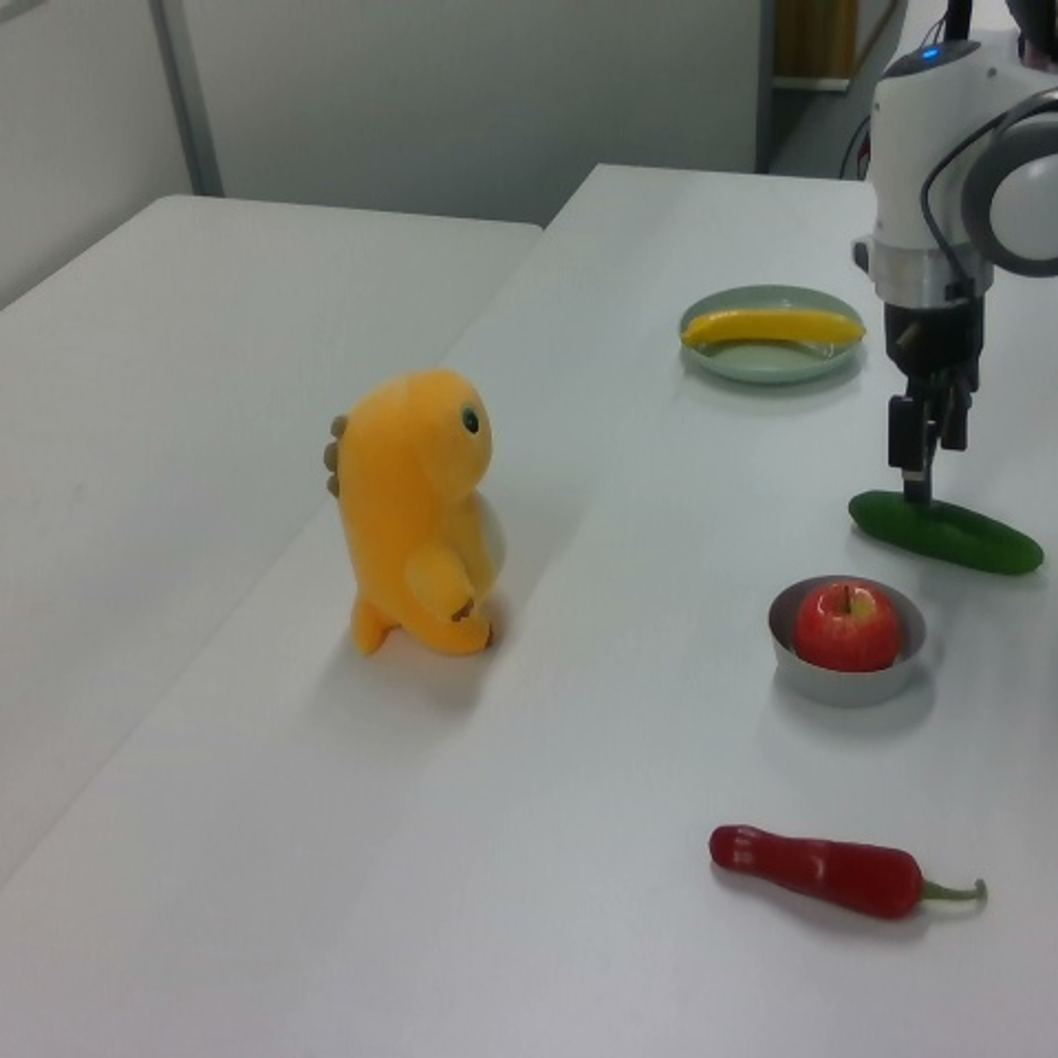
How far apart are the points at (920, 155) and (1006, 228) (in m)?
0.11
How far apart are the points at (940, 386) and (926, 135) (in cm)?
20.9
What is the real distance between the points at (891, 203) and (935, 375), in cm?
14.7
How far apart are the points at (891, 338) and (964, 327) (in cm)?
5.7
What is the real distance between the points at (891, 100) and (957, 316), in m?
0.17
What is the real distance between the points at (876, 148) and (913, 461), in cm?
24.4
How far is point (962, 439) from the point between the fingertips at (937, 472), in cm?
4.5
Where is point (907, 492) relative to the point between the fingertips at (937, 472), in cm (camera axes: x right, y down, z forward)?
-3.8, 1.8, -4.1
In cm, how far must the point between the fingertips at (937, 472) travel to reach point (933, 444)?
7.1
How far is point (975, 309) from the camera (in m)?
1.03
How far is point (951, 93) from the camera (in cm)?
94.0
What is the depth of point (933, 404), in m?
1.07
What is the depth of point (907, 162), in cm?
96.9
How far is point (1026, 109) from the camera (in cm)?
93.1
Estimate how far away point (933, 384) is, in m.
1.06
